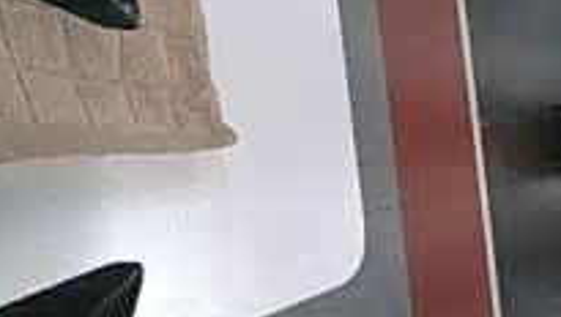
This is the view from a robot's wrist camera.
Query: Tell me the distance from the viewpoint to the spot at pixel x=477, y=192. (in mm)
Result: 2818 mm
Query: Could you estimate how far the spot at pixel x=184, y=165 is from the camera? (in mm)
Result: 339 mm
Query: Is the spot at pixel x=502, y=17 less than 5000 mm out from the lens? True or false?
Result: True
Query: Need the farther of the spot at pixel x=384, y=269 and the spot at pixel x=39, y=42 from the camera.
Result: The spot at pixel x=384, y=269
Query: distance camera the spot at pixel x=277, y=12
(in mm)
Result: 417 mm
